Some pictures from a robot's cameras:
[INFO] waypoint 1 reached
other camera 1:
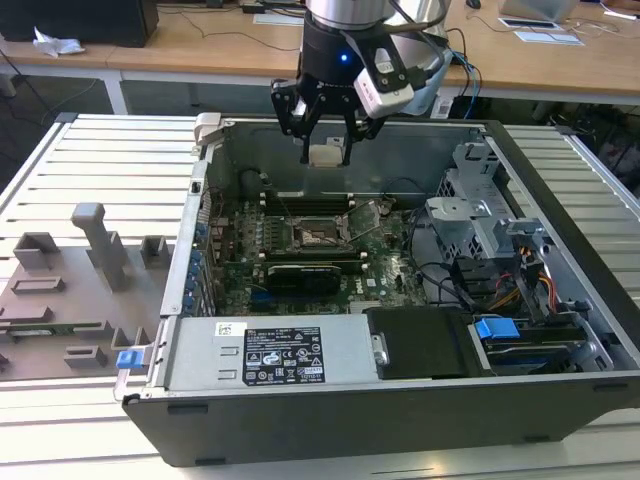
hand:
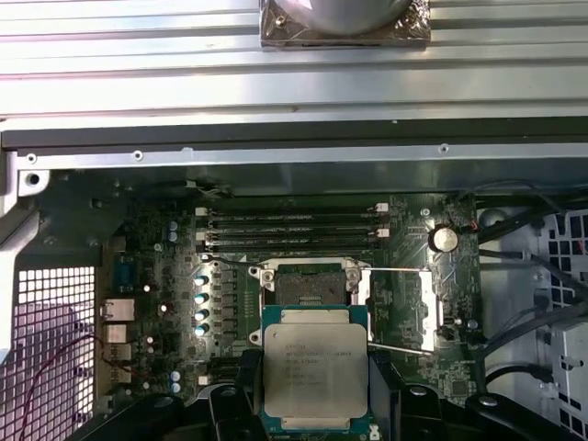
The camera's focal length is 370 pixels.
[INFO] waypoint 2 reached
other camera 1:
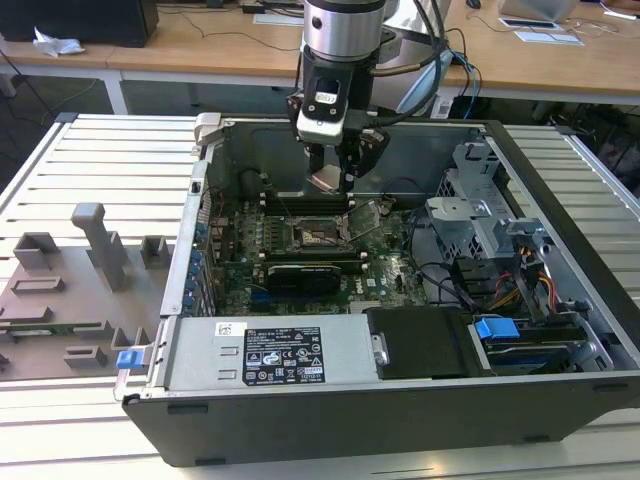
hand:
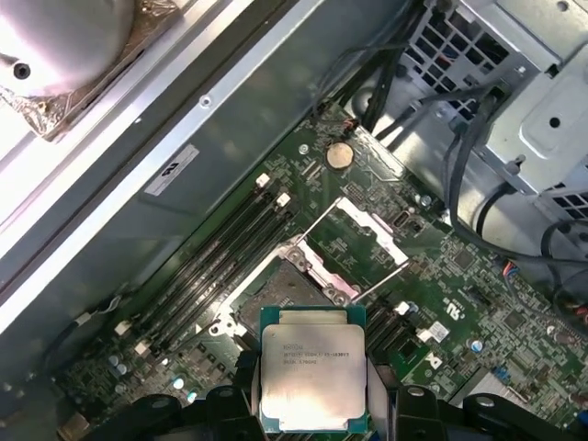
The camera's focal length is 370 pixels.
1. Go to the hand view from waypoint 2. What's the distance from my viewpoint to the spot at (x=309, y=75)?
about 221 millimeters
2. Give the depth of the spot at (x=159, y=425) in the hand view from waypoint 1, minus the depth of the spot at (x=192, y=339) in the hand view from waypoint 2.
-169 millimeters
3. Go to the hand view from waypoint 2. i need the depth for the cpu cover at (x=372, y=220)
about 277 millimeters
